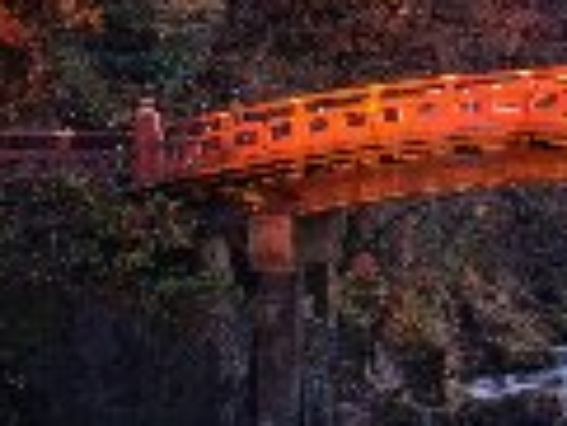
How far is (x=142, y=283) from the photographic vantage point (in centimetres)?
2735

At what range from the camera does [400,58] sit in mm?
36910

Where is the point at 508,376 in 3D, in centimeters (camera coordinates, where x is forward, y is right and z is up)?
(3912, 432, -314)

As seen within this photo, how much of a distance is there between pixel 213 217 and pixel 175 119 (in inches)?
113

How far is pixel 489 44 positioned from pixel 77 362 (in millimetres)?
17648

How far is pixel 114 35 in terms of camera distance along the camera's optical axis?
32.3 metres

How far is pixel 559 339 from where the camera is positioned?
4325 cm

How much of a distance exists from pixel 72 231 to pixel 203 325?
218cm

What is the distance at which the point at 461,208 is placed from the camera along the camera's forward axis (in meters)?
40.6

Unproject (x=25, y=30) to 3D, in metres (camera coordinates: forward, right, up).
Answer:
(30.73, -3.84, 2.74)

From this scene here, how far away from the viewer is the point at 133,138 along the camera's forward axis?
28.3 metres

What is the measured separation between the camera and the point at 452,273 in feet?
131

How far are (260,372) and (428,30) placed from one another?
1203 centimetres

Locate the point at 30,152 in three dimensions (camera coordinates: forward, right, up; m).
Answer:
(28.04, -3.43, 0.83)

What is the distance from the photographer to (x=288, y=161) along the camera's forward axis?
27.4 metres

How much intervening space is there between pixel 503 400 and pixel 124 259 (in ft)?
28.7

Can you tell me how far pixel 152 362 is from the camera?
27.3 metres

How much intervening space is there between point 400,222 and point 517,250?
10.5 metres
